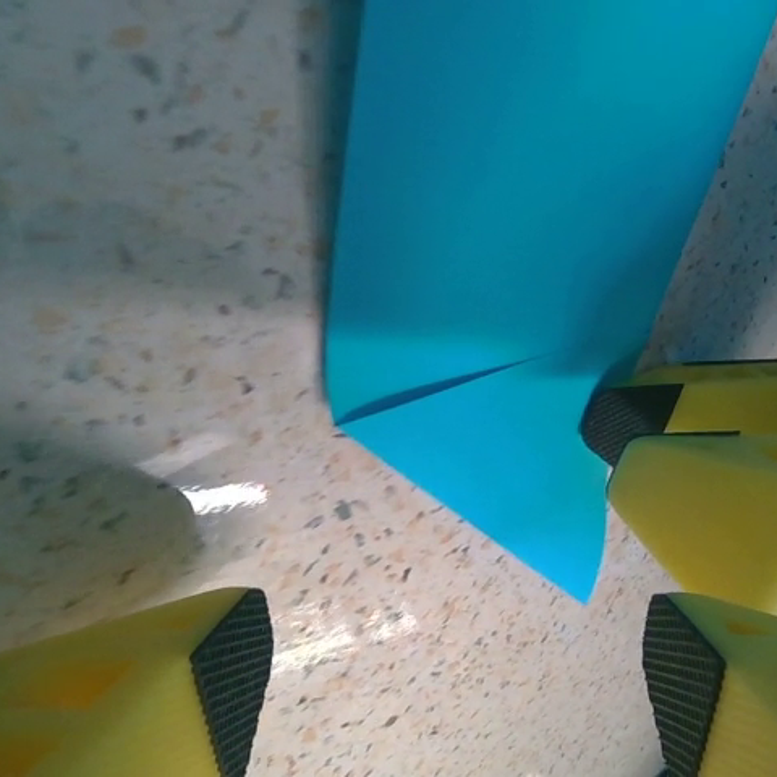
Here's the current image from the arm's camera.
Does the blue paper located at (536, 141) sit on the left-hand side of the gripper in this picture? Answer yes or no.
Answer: No.
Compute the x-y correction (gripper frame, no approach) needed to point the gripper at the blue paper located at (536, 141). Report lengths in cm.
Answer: 1.3 cm right, then 6.1 cm up.
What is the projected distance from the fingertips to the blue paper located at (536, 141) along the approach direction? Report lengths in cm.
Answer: 5.0 cm.
